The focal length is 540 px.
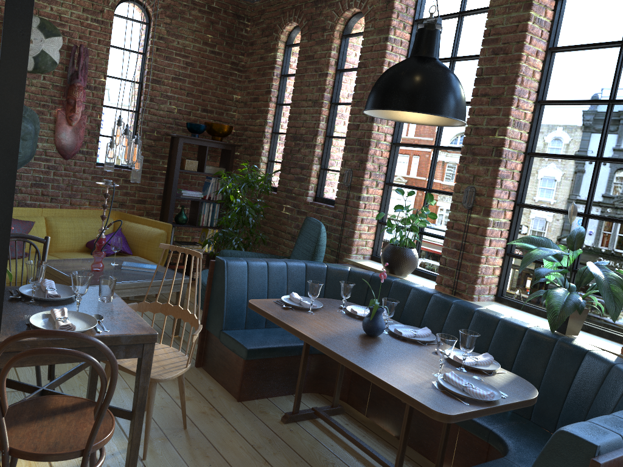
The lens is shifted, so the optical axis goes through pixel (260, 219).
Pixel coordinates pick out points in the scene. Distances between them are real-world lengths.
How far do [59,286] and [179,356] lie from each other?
0.72 m

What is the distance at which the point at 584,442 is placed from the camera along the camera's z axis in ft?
5.49

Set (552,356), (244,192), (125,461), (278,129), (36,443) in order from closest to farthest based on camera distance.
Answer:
(36,443) < (125,461) < (552,356) < (244,192) < (278,129)

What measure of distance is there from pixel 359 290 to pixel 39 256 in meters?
2.23

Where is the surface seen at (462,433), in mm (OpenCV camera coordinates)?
(1083, 1145, 2873)

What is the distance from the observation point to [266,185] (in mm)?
5060

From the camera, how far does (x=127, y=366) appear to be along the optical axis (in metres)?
2.61

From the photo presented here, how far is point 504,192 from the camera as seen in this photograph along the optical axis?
3.52 metres

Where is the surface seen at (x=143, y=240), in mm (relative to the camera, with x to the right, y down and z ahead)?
(-1172, 209, 5386)

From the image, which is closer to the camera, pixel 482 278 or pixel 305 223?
pixel 482 278

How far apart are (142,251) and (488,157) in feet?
11.0

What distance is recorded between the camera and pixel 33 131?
515cm

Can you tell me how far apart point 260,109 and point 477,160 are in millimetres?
2898

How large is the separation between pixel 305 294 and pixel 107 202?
2.73 metres

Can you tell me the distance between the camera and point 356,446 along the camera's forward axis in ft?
9.86

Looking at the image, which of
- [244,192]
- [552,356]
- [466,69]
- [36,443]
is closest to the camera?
[36,443]

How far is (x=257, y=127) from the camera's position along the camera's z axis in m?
5.94

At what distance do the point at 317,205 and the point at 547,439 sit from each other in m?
2.75

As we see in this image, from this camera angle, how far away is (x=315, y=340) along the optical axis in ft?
9.06

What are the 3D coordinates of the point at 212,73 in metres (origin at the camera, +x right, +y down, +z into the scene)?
(-0.55, -1.67, 6.11)

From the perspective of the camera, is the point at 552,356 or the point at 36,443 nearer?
the point at 36,443

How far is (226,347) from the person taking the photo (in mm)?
3577

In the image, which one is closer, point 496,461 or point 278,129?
point 496,461
